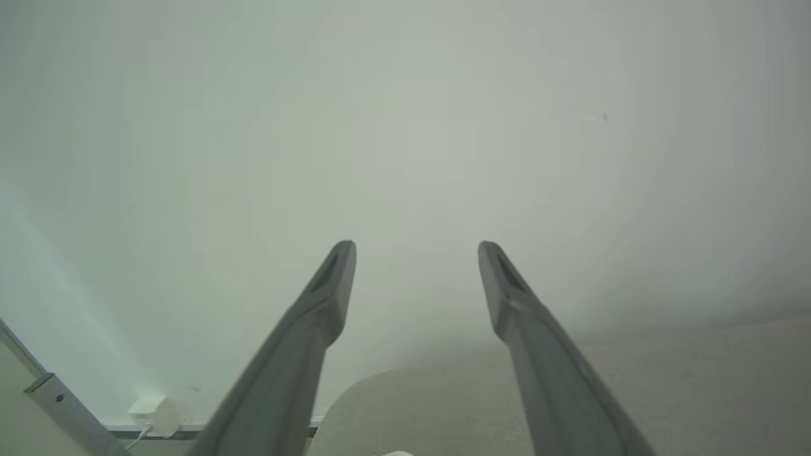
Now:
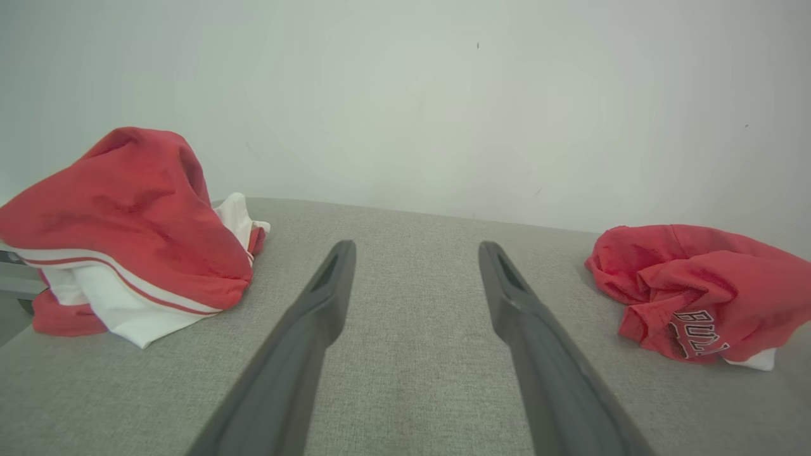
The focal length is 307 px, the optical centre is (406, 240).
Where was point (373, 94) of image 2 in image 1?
[477, 211]
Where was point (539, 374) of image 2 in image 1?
on the gripper
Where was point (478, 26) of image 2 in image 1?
[597, 99]
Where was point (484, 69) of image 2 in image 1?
[615, 146]
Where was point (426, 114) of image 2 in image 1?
[548, 217]
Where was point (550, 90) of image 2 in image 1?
[712, 145]
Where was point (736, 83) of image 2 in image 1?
out of view
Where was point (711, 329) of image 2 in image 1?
out of view
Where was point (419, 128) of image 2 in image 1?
[542, 234]
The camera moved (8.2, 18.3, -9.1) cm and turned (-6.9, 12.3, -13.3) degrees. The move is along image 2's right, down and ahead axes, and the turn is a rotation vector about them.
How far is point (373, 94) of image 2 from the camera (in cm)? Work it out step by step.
In image 1: (477, 211)
Lens distortion: small
Without the rotation = (477, 211) rotated by (6.9, -12.3, 13.3) degrees = (420, 184)
Disparity in y = 184 - 94 = 90 px
Pixels from centre = 184 - 240 = -56 px
Depth = (focal length · move down - pixels from centre · move ahead) / disparity = (307 · 18.3 - (-56) · (-9.1)) / 90 = (5618.1 - 509.6) / 90 = 5108.5 / 90 = 56.8 cm
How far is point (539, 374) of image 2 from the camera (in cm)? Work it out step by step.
In image 1: it moves with the camera, so can't triangulate
Estimated depth ≈ 6.5 cm
